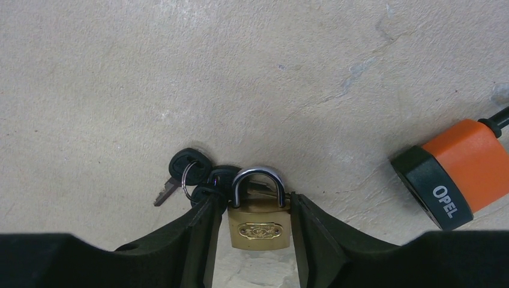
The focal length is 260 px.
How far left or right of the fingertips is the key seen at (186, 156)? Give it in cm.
Close to 3.9 cm left.
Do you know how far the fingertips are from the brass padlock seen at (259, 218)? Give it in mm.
Around 16 mm to the brass padlock seen at (259, 218).
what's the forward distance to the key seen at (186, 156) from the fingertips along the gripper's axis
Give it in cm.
Around 1.5 cm to go.
